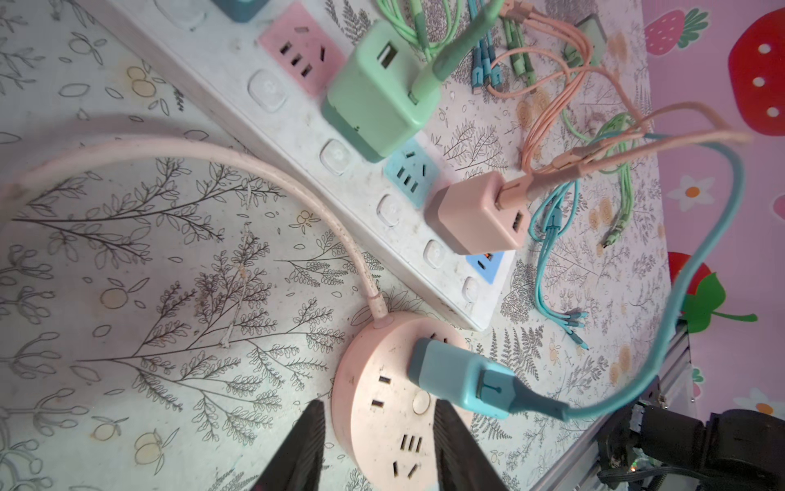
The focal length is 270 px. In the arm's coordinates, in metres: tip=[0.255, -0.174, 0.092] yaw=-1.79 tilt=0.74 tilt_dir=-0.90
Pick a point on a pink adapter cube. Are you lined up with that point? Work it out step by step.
Pink adapter cube: at (478, 229)
Spot straight below the gripper: (308, 358)
Error right in the picture: about 0.077 m
Error up in the picture: about 0.070 m
Picture right, in the arm's axes = (cos(yaw), sin(yaw)) = (cos(-1.79), sin(-1.79)) = (-0.217, -0.976)
Picture up, in the arm's axes = (-sin(yaw), cos(yaw)) = (0.976, -0.217)
Move = error right * picture right + error up * picture up = 0.077 * (-0.217, -0.976) + 0.070 * (0.976, -0.217) = (0.052, -0.090) m
New position = tip + move = (0.255, -0.174) + (0.052, -0.090) = (0.307, -0.264) m
Length of the move = sqrt(0.052^2 + (-0.090)^2) = 0.104 m
Lined up (within 0.02 m)? 0.104 >= 0.02, so no
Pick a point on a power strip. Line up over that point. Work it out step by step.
Power strip: at (208, 53)
Spot straight below the gripper: (308, 358)
Error right in the picture: about -0.056 m
Error up in the picture: about 0.136 m
Picture right, in the arm's axes = (cos(yaw), sin(yaw)) = (cos(-1.79), sin(-1.79)) = (-0.217, -0.976)
Picture up, in the arm's axes = (-sin(yaw), cos(yaw)) = (0.976, -0.217)
Move = error right * picture right + error up * picture up = -0.056 * (-0.217, -0.976) + 0.136 * (0.976, -0.217) = (0.145, 0.025) m
New position = tip + move = (0.255, -0.174) + (0.145, 0.025) = (0.400, -0.149) m
Length of the move = sqrt(0.145^2 + 0.025^2) = 0.147 m
Lined up to begin with (within 0.02 m)? 0.147 >= 0.02, so no
